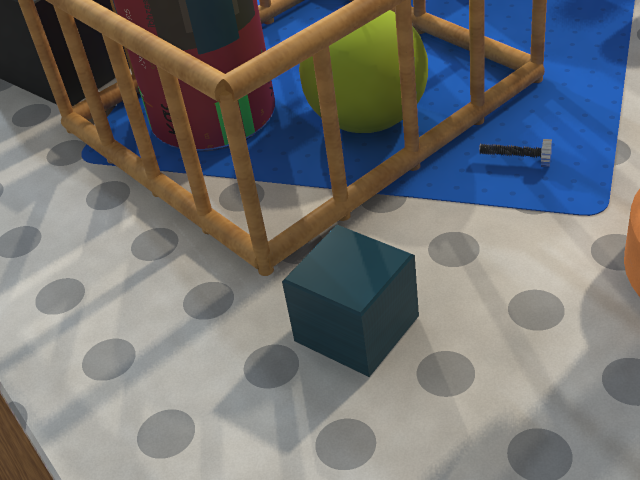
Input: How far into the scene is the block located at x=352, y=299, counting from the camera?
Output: approx. 0.371 m
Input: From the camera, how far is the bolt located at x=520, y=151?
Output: approx. 0.475 m
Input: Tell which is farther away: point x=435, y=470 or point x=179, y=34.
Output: point x=179, y=34
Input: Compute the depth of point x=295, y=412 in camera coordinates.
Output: approx. 0.383 m
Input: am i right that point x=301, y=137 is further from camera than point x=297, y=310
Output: yes
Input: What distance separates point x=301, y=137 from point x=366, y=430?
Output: approx. 0.202 m
